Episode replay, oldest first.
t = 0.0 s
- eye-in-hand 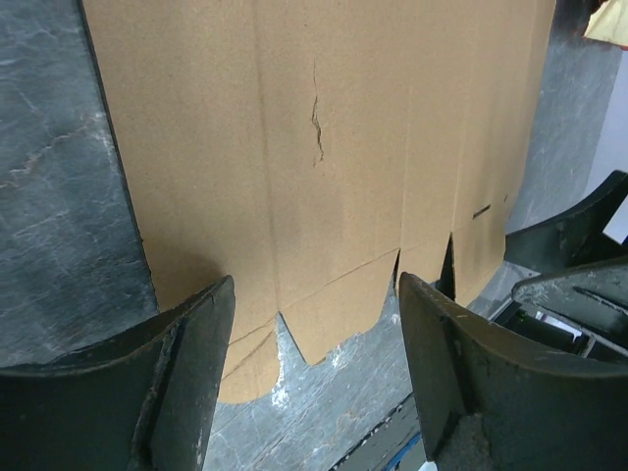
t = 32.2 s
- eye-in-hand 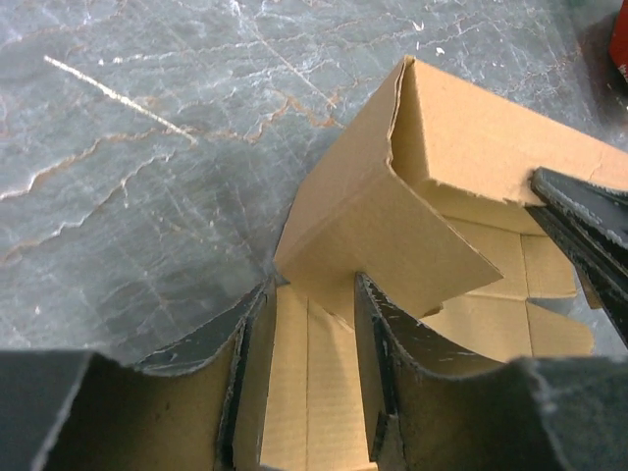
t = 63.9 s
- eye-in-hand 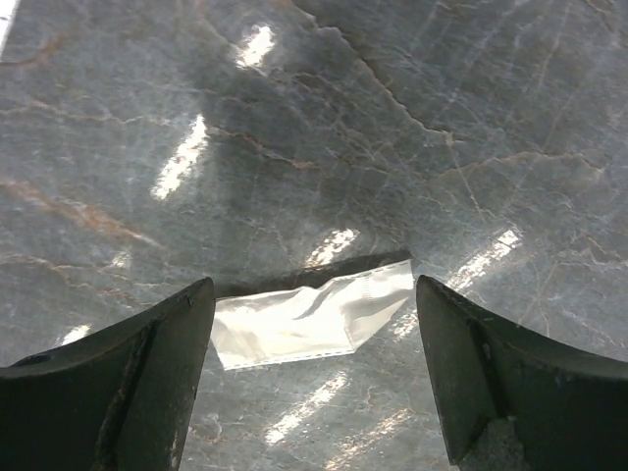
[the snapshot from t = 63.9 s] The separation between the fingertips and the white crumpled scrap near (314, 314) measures 2.4cm.
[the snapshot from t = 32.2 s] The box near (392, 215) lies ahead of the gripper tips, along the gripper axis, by 0.7cm.
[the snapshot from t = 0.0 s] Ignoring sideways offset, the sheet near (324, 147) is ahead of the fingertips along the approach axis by 5.6cm.
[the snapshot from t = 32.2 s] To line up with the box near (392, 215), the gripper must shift right.
